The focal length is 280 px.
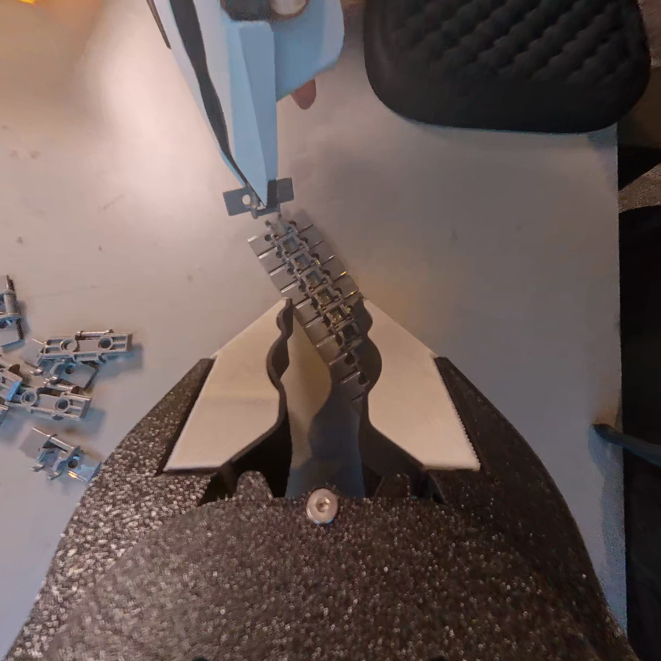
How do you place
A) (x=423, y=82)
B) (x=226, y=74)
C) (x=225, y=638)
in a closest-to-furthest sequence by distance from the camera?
1. (x=225, y=638)
2. (x=226, y=74)
3. (x=423, y=82)

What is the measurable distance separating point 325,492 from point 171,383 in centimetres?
12.3

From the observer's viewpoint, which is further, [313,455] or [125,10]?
[125,10]

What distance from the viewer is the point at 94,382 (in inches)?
5.71

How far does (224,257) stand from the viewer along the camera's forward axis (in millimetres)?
161

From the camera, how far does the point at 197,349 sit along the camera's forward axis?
0.495 feet

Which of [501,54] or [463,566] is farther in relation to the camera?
[501,54]

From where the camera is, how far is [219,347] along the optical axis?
0.152 m

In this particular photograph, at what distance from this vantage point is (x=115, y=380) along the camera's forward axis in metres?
0.146

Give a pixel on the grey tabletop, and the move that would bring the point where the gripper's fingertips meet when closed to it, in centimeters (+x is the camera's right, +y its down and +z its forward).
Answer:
(465, 250), offset (8.2, -3.4, 1.6)

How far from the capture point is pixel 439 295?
16.3 centimetres

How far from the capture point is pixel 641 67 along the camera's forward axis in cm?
17.2

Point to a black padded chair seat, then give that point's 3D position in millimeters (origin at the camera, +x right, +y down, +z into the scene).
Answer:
(507, 57), at (108, -167, 169)

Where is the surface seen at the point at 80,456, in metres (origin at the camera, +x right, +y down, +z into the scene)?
(-0.122, 0.062, 0.136)

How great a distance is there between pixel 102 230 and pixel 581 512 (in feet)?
0.998

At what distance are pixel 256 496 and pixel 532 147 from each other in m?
0.250

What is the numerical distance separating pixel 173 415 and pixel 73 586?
34 mm

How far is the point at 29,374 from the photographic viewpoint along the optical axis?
14.4 centimetres

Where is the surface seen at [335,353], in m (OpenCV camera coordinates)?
(0.003, 0.013, 0.154)

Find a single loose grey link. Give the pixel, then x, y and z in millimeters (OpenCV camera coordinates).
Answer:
(257, 202), at (-38, -67, 144)
